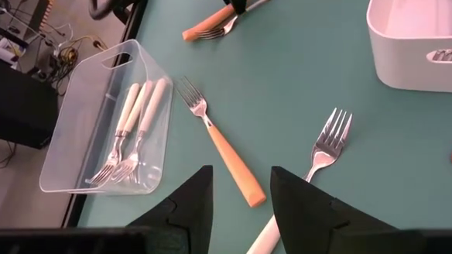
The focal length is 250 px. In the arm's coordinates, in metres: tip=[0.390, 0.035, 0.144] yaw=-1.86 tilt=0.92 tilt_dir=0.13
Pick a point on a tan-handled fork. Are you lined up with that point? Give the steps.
Tan-handled fork: pixel (229, 149)
Spot straight below the gripper: (307, 218)
Error right in the picture ≈ -0.071 m
Error up in the picture ≈ 0.077 m
Picture right, in the arm's axes = (cos(yaw), sin(yaw)) = (cos(-1.86), sin(-1.86)) = (-0.285, -0.958)
Picture up, in the arm's axes = (-sin(yaw), cos(yaw)) = (0.958, -0.285)
Move = error right × picture right + error up × picture up = -0.071 × (-0.285, -0.958) + 0.077 × (0.958, -0.285) = (0.094, 0.046) m
Goal = tip + move = (0.390, 0.035) + (0.094, 0.046) = (0.484, 0.081) m
Distance to move = √(0.094² + 0.046²) = 0.105 m
Lined up (within 0.02 m)? 0.105 ≥ 0.02, so no
